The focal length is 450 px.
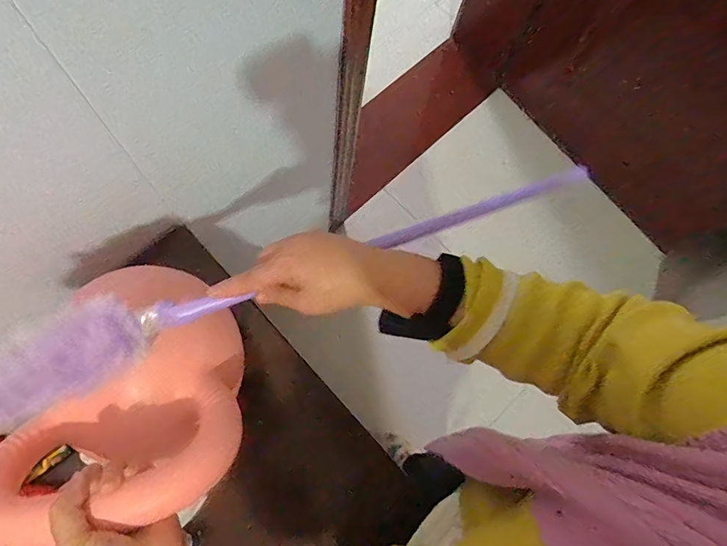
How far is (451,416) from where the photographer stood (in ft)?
5.047

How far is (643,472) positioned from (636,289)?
2.772 ft

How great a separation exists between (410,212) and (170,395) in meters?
1.402

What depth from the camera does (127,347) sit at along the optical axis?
0.383m

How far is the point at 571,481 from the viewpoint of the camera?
0.288m

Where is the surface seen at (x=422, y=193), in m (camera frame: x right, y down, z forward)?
(0.224, -0.314, 1.798)

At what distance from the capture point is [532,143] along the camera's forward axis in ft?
5.336

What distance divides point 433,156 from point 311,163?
2.335 ft

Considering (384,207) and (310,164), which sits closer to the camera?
(310,164)

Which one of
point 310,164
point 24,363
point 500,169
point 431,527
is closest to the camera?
point 24,363

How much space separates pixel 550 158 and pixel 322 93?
1.081 m

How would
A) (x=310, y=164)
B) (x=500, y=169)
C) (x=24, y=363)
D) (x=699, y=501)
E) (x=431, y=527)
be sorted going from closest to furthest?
(x=699, y=501) < (x=24, y=363) < (x=431, y=527) < (x=310, y=164) < (x=500, y=169)

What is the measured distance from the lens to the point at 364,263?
0.391 meters

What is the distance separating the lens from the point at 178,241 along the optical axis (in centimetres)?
72.7

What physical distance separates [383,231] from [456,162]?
1.210 ft

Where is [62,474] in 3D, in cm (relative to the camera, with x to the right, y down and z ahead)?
(-46.2, 30.9, 64.2)

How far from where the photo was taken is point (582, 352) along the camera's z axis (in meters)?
0.367

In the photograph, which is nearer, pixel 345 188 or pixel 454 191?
pixel 345 188

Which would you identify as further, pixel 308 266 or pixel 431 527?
pixel 431 527

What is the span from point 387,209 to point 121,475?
4.879 ft

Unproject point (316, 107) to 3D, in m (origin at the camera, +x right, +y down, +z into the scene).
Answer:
(-0.094, -0.322, 0.865)

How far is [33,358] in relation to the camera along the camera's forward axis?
13.23 inches

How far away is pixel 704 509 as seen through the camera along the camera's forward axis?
0.242 meters
